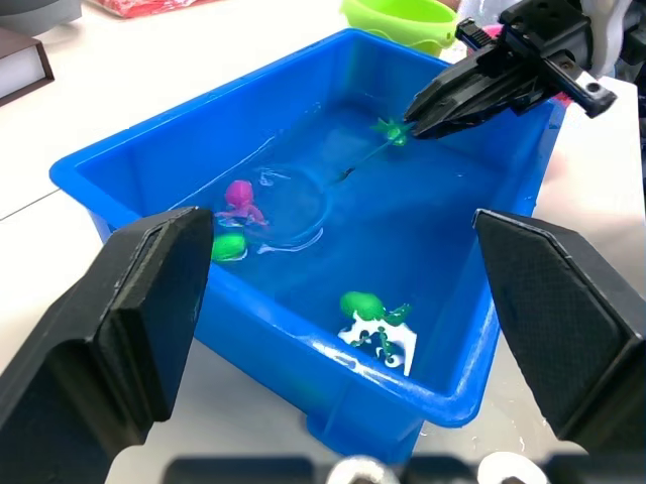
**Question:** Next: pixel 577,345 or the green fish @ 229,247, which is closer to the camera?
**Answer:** pixel 577,345

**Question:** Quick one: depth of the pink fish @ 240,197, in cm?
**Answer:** about 24.2 cm

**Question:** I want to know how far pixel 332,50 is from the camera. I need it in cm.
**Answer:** about 32.0 cm

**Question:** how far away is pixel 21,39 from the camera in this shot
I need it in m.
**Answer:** about 0.344 m

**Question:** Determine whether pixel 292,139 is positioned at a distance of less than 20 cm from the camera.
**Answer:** no

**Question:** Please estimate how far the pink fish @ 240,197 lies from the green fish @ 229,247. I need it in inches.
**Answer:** about 1.6 in

